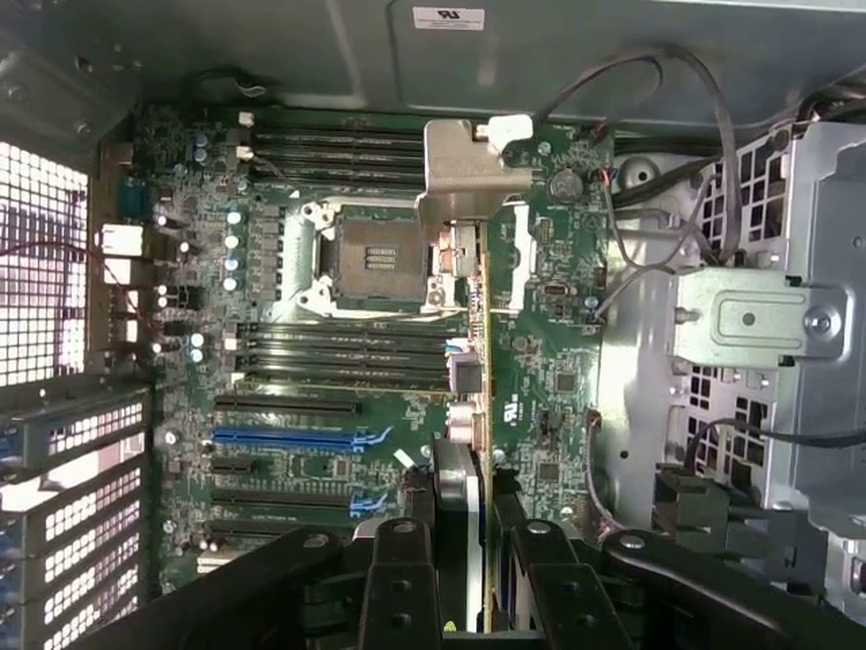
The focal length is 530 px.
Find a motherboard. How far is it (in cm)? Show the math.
Position in the image: (329, 339)
Endpoints: (154, 348), (599, 354)
Apparent span = √((599 - 154)² + (354 - 348)²) = 445 px
True span ≈ 27.8 cm
Distance from the camera = focal length × true span / apparent span = 530 × 27.8 / 445 = 33.1 cm
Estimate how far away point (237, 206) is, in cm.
33.4
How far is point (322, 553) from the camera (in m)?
0.099
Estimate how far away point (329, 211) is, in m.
0.331
